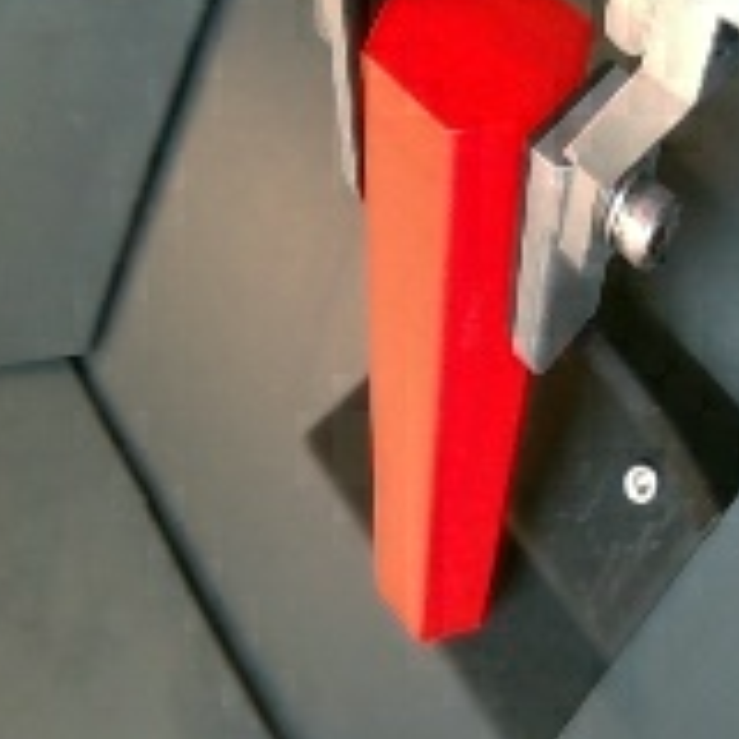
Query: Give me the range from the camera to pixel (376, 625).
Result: 12.1in.
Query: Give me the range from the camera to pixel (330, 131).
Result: 12.0in.
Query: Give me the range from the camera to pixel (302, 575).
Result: 13.1in.
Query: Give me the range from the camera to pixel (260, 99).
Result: 12.9in.
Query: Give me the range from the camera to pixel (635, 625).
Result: 9.2in.
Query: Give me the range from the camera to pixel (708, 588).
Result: 8.8in.
